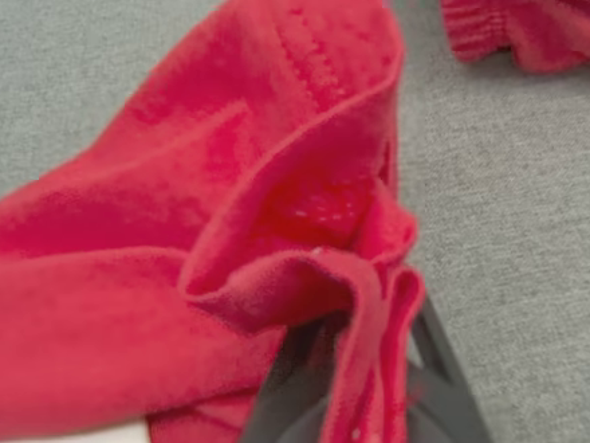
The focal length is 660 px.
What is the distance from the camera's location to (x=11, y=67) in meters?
0.25

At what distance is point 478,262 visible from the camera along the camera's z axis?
0.16 m

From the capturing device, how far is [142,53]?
0.793 ft

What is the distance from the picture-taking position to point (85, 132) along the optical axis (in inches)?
8.45

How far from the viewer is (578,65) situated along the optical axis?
0.668 ft

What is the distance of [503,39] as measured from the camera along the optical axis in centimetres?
19.1

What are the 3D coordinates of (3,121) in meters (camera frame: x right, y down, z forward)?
(-0.097, -0.033, 0.225)

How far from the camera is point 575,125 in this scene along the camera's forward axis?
18.7 centimetres

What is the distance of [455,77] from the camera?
0.681 ft

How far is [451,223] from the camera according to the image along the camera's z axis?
0.556 feet
